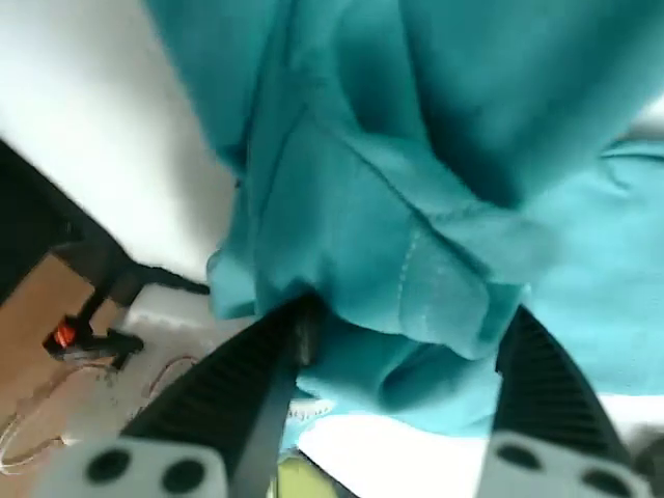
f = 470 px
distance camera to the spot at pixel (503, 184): 0.12 m
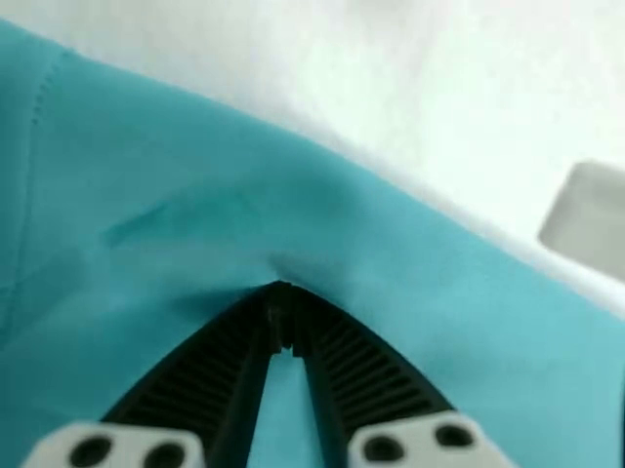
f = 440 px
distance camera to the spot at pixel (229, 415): 0.09 m
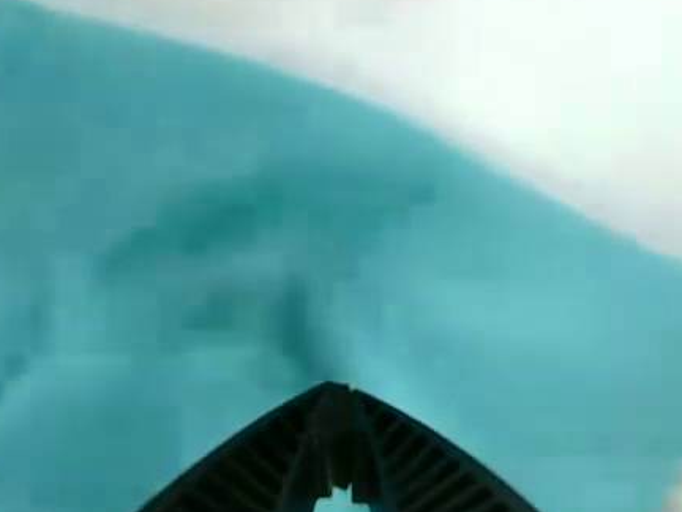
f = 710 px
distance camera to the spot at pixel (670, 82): 0.16 m
